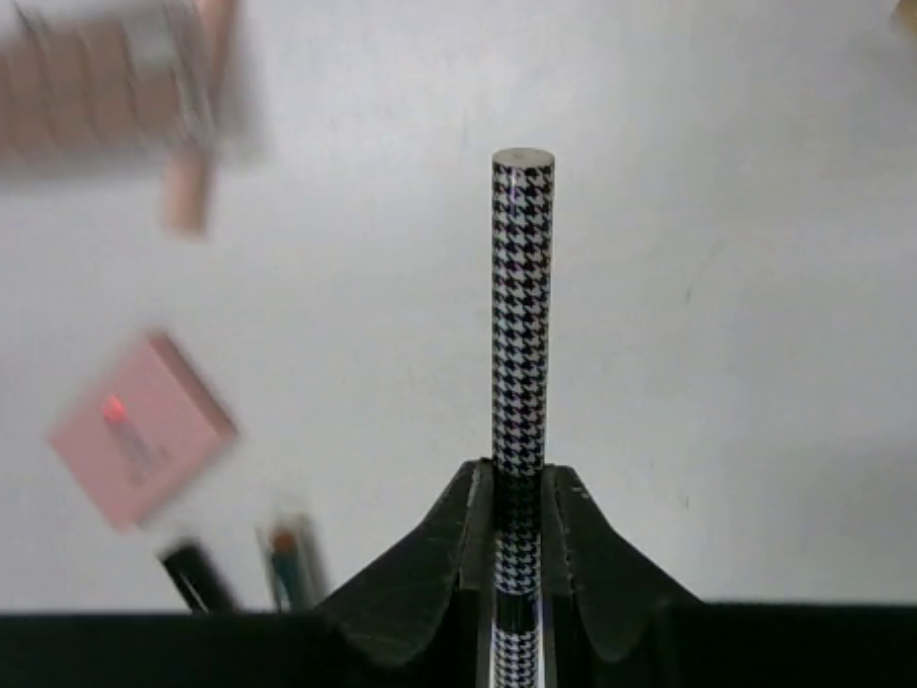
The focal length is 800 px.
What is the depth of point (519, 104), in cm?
25.4
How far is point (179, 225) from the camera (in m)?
0.298
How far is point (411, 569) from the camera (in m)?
0.093
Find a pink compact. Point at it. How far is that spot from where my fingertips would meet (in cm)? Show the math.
Where the fingertips would meet: pixel (517, 482), depth ≈ 14.9 cm
Pink compact: pixel (134, 440), depth ≈ 31.4 cm
Forward = object depth - fingertip depth = 31.4 - 14.9 = 16.5 cm
Right of the fingertips ≈ -15.2 cm
Down from the fingertips ≈ 0.7 cm
Straight-line distance = √(forward² + right² + down²) = √(16.5² + (-15.2)² + 0.7²) = 22.4 cm
